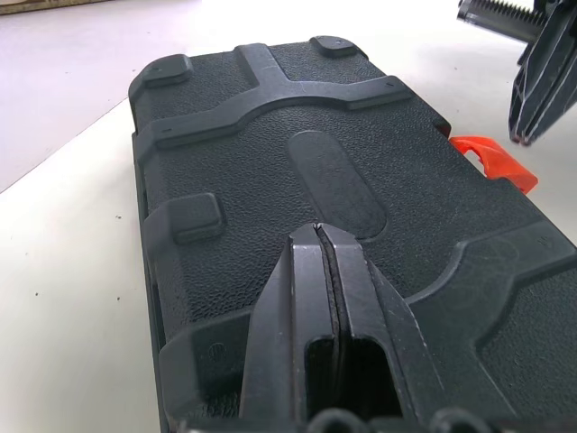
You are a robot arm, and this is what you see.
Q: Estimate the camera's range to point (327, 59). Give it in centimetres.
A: Approximately 18.9 centimetres
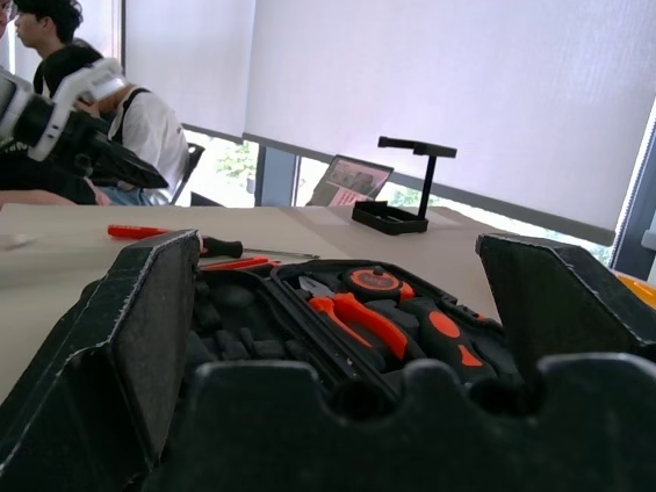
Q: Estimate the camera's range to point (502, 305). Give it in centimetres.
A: Approximately 9.6 centimetres
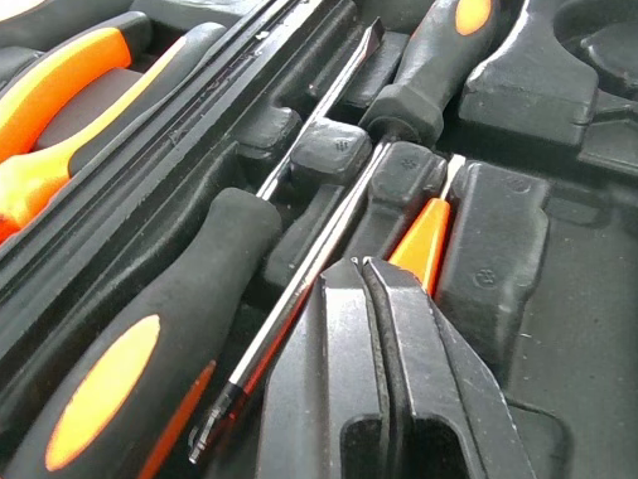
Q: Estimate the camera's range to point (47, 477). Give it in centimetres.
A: Approximately 8.2 centimetres
